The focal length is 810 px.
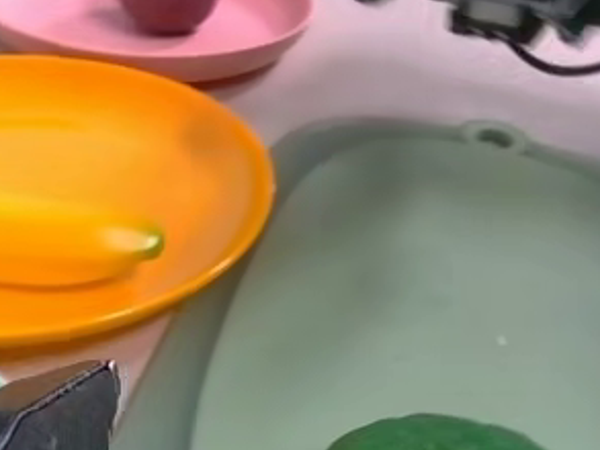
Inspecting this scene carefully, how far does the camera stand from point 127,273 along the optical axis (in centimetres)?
28.5

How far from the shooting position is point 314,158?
38.1 cm

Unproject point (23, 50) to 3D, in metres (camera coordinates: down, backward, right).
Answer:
(-0.088, -0.421, -0.139)

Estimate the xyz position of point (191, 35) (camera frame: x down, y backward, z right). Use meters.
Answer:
(-0.110, -0.487, -0.063)

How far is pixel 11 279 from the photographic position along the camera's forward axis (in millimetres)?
272

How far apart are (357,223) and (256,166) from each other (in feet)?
0.155

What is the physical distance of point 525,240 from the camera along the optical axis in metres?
0.339

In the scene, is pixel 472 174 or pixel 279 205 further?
pixel 472 174

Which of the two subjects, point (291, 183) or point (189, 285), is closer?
point (189, 285)

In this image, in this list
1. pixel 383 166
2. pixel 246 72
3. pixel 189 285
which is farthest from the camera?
pixel 246 72

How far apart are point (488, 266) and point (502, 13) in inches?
3.97

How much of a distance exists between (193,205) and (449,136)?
15.3 centimetres

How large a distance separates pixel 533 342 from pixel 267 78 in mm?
235

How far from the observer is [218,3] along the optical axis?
489 millimetres

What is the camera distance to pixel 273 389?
24.4 cm

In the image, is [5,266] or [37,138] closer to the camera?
[5,266]

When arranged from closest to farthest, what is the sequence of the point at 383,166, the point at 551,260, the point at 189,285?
the point at 189,285, the point at 551,260, the point at 383,166

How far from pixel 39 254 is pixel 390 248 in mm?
131

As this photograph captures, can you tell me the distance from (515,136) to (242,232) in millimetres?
192

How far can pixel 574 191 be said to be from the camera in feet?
1.258

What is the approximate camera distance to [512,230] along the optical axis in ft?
1.127

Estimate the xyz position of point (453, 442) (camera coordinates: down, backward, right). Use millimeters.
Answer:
(49, -174, 34)

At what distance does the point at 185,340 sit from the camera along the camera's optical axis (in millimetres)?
260
